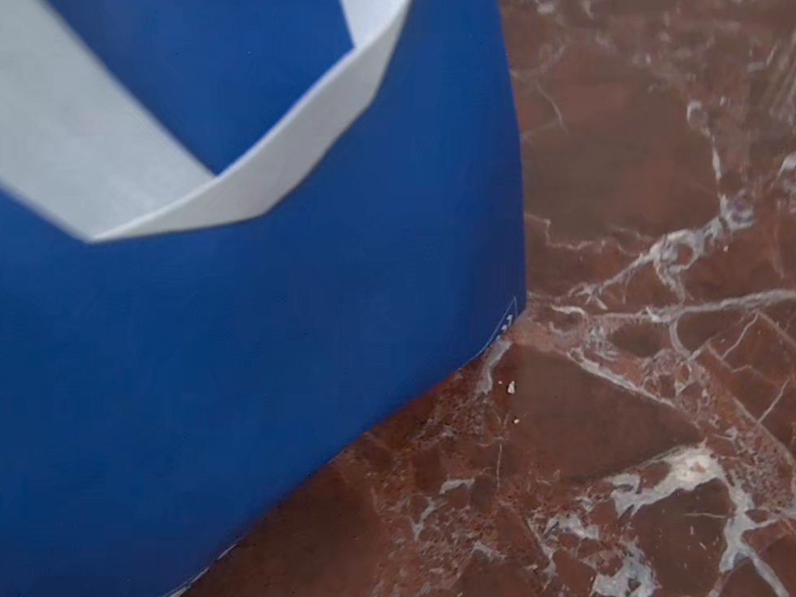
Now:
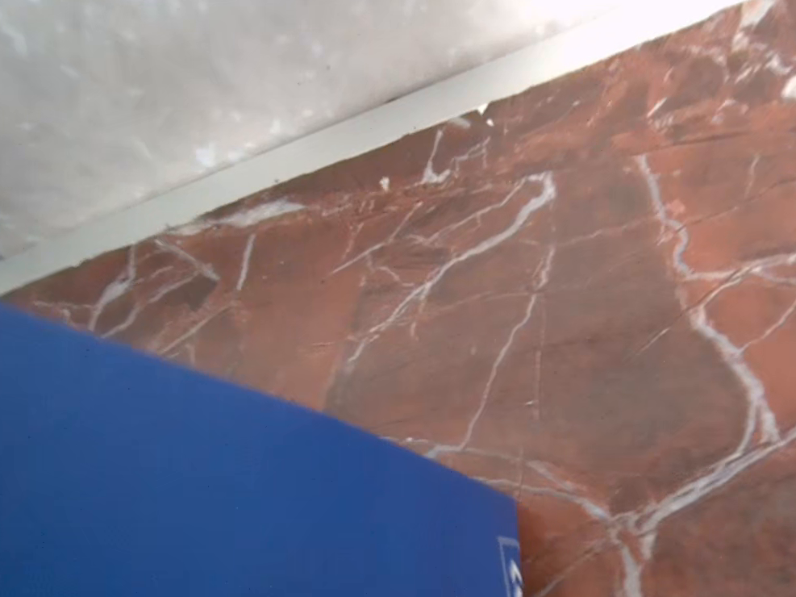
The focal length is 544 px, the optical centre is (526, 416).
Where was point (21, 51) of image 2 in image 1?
out of view
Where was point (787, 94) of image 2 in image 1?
[538, 11]
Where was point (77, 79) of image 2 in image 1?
out of view
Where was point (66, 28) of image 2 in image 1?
out of view
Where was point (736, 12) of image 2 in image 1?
out of view
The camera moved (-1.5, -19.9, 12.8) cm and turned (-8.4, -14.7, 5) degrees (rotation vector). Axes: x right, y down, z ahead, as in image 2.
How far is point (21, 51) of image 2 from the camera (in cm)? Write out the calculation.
Same point in image 1: out of view, so can't triangulate
Depth by eye: about 19.2 cm
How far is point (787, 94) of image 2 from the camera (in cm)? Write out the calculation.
Same point in image 1: (538, 11)
Lens distortion: small, but non-square pixels can throw off triangulation
Depth by eye: about 17.2 cm
